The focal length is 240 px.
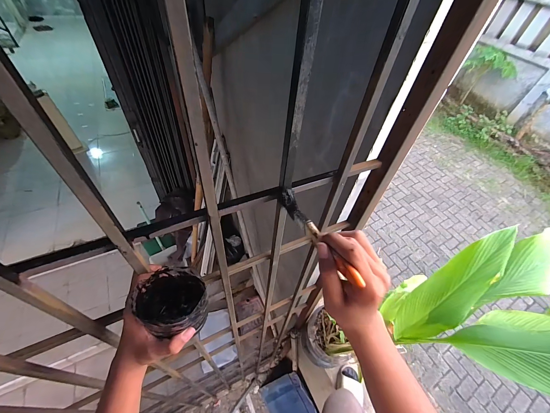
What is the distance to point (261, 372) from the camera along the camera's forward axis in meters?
1.818

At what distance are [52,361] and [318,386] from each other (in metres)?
1.674

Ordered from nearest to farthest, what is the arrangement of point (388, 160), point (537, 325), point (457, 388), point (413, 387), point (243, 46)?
point (413, 387) < point (388, 160) < point (537, 325) < point (243, 46) < point (457, 388)

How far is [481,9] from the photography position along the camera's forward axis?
0.899ft

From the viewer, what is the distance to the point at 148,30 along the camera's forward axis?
48.98 inches

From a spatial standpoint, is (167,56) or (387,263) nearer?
(167,56)

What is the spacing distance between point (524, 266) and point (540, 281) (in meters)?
0.078

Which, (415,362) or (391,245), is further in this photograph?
(391,245)

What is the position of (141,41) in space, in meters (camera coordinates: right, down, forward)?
(-0.715, -0.881, 1.268)

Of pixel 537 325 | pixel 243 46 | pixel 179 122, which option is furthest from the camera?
pixel 179 122

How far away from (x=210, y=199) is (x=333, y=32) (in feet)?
1.701

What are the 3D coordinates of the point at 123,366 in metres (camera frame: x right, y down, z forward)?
(-0.220, 0.233, 0.345)

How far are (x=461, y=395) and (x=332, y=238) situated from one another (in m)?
2.570

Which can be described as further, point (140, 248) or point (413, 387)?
point (140, 248)

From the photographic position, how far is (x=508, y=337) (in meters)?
0.536

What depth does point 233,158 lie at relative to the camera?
1668 mm

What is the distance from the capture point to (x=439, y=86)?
343 mm

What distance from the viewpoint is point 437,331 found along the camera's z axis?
61.6 centimetres

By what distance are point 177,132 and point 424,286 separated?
1704 millimetres

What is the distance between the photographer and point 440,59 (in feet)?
1.053

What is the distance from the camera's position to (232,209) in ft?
1.201

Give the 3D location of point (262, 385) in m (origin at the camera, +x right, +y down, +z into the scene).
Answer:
(-0.095, 1.366, 1.812)

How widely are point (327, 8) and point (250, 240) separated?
1.225 metres
